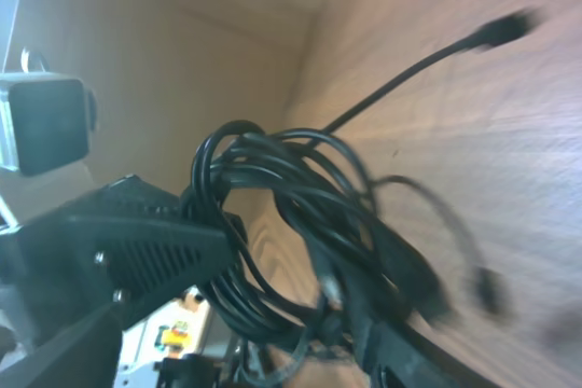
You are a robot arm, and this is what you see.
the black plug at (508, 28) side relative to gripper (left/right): Right
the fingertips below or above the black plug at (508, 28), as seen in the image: Below
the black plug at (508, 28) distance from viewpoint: 26.3 centimetres
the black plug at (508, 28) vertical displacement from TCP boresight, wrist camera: Up: 7.6 centimetres
